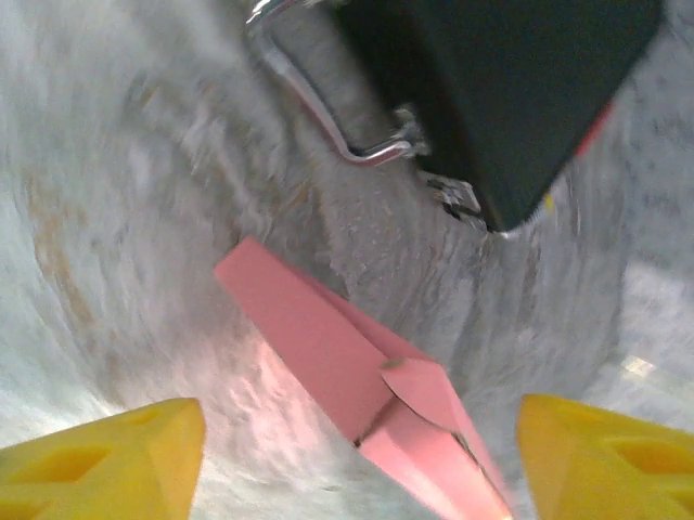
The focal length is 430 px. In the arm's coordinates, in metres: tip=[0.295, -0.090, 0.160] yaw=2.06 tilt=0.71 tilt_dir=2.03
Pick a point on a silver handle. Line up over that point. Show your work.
Silver handle: at (406, 143)
Spot straight below the gripper: (149, 228)
Gap right in the picture ≈ 0.131 m
Gap up in the picture ≈ 0.025 m
Picture right, in the arm's axes = (cos(yaw), sin(yaw)) = (cos(2.06), sin(2.06)) = (-0.470, 0.883)
Picture up, in the arm's axes = (-sin(yaw), cos(yaw)) = (-0.883, -0.470)
Move = gap right × picture right + gap up × picture up = 0.131 × (-0.470, 0.883) + 0.025 × (-0.883, -0.470) = (-0.084, 0.104) m
New position = tip + move = (0.295, -0.090) + (-0.084, 0.104) = (0.211, 0.014) m
Length of the move = √((-0.084)² + 0.104²) = 0.134 m
Lined up to begin with (within 0.02 m)? 0.134 ≥ 0.02, so no
